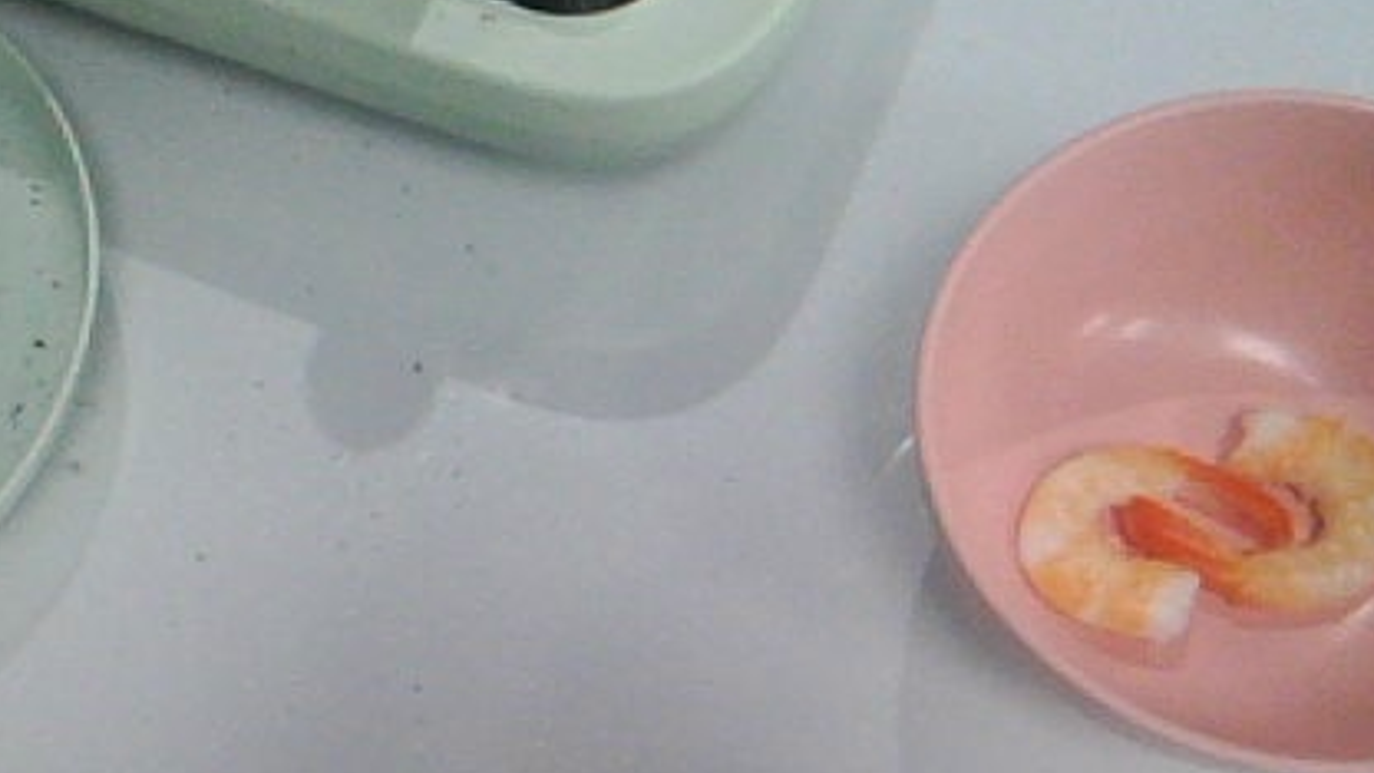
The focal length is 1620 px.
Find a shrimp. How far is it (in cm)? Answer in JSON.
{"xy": [1137, 592], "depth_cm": 33.0}
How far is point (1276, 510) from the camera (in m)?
0.338
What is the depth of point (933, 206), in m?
0.383
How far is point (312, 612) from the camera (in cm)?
36.3
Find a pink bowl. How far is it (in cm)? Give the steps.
Location: (1217, 259)
Edges: (1238, 94), (1238, 758)
Apparent span = 758 − 94 = 664 px
Actual span ≈ 12.9 cm
Distance from the camera = focal length × actual span ÷ apparent span = 1620 × 12.9 ÷ 664 = 31.5 cm
